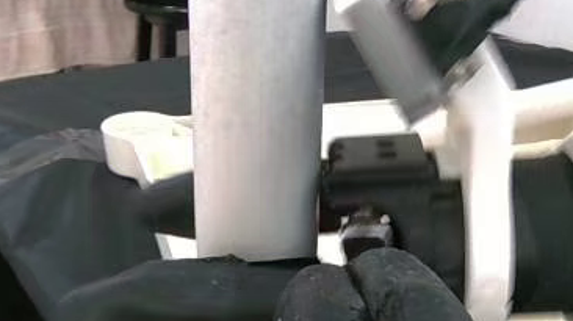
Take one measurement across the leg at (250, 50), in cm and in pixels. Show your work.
Actual size: about 3.5 cm
Edge pixels: (191, 50), (323, 50)
Apparent size = 323 - 191 = 132 px
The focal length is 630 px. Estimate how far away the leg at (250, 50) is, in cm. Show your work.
Distance = focal length * actual size / apparent size = 630 * 3.5 / 132 = 16.7 cm
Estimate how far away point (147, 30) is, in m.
1.125
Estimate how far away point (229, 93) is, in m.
0.166
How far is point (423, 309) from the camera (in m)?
0.074
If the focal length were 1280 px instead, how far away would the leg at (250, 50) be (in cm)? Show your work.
Distance = focal length * actual size / apparent size = 1280 * 3.5 / 132 = 33.9 cm
